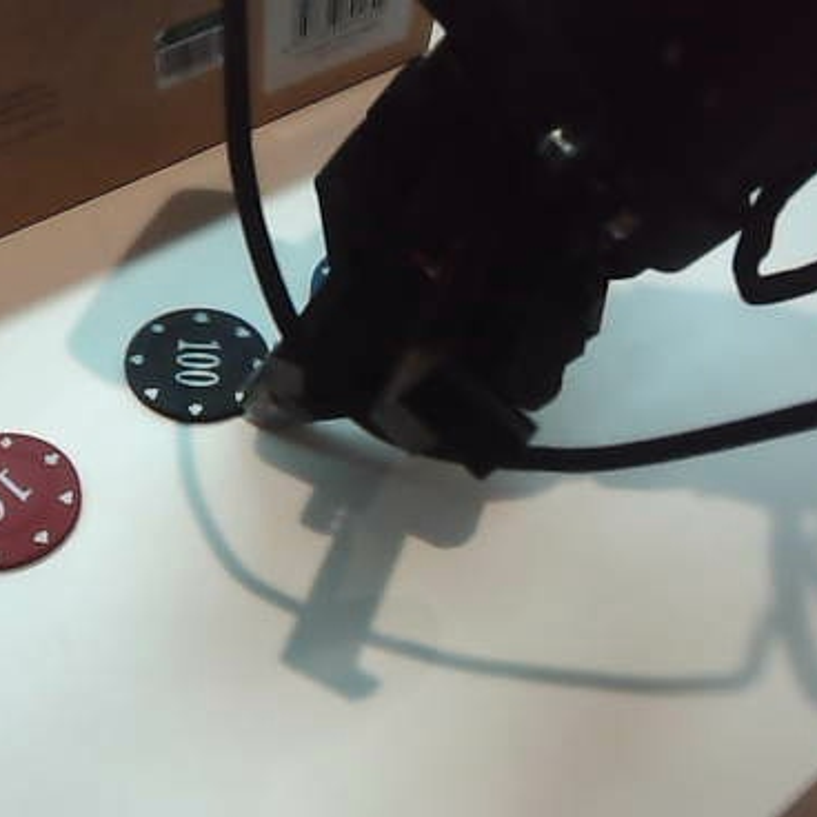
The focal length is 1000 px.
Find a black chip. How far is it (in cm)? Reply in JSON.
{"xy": [189, 360], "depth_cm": 26.5}
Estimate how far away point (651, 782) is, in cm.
20.7
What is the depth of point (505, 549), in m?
0.237
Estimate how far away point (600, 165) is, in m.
0.164
